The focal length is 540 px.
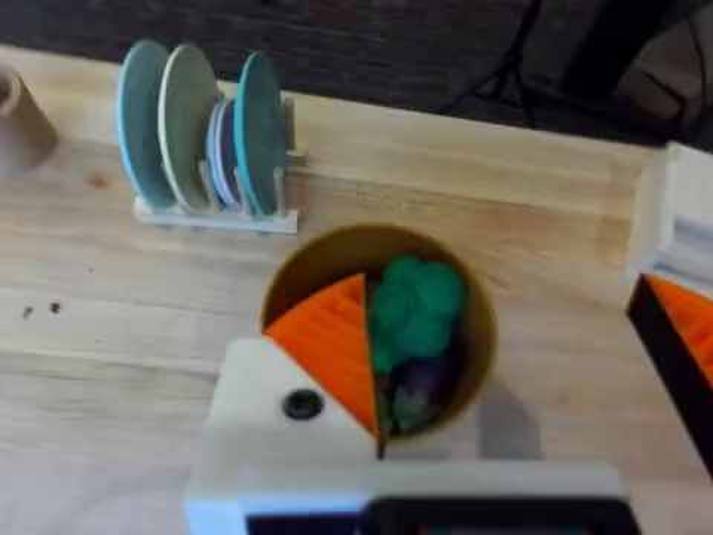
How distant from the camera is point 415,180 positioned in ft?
1.570

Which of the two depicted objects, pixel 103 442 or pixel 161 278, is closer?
pixel 103 442

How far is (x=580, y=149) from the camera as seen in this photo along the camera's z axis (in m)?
0.510

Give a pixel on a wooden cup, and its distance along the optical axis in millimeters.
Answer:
(2, 119), 407 millimeters

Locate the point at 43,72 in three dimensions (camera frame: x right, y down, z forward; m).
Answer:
(-0.280, -0.175, 0.497)

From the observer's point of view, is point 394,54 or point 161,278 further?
point 394,54

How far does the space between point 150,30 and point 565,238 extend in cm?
167.6

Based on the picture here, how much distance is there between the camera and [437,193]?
1.558 feet

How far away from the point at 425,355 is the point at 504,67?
1.409 m

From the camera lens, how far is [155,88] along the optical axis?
1.200 ft

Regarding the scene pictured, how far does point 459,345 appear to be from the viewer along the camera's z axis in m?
0.356

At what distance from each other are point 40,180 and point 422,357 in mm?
343

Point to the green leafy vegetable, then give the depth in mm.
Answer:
(418,305), 321 mm

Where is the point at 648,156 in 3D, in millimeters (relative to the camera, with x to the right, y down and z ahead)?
(282, -107, 514)

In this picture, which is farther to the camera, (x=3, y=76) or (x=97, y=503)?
(x=3, y=76)

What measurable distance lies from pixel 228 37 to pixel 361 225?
1.633 metres

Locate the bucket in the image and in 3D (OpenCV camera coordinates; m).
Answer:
(303, 271), at (-0.033, 0.002, 0.344)

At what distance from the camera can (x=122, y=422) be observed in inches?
14.79

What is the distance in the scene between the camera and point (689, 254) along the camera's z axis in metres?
0.441

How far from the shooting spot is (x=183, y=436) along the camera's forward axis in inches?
14.73
